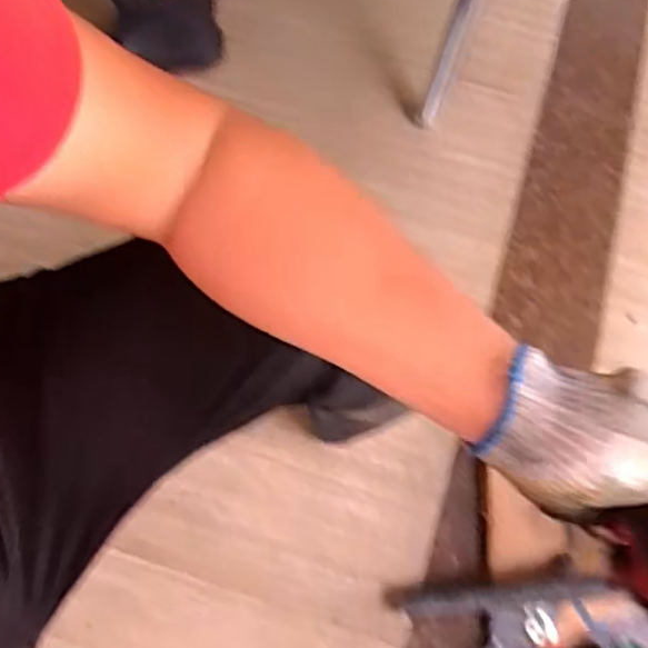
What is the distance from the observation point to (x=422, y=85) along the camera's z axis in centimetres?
114.2

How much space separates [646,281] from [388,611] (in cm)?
56.7

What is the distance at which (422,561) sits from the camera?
851 millimetres

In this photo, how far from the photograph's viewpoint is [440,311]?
352 millimetres

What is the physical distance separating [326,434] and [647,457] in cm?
58.7

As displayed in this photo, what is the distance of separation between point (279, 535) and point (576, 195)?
2.096 ft

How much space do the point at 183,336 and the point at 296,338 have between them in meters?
0.14

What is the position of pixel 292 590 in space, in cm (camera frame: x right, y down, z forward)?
(-3.1, 28.6, 84.6)

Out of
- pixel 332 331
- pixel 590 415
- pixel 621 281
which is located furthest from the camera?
pixel 621 281

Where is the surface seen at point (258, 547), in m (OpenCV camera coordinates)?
(-0.071, 0.247, 0.868)

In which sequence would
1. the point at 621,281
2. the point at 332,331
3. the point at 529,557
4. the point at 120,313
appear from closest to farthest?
the point at 332,331, the point at 120,313, the point at 529,557, the point at 621,281

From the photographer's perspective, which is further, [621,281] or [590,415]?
[621,281]

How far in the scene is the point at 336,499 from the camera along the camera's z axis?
0.88 meters

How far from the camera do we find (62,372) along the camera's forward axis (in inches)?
21.88

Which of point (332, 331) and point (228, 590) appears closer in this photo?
point (332, 331)

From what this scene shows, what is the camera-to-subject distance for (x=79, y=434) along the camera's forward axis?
0.56m

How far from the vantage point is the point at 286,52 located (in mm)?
1143

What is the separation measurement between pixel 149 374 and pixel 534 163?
2.482ft

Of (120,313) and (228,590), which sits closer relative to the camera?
(120,313)

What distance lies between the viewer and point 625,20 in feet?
4.32

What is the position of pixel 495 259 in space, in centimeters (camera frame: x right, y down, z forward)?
(24.1, -9.1, 100.6)

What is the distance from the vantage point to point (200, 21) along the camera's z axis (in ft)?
3.29

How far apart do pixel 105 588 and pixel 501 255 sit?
0.63 metres
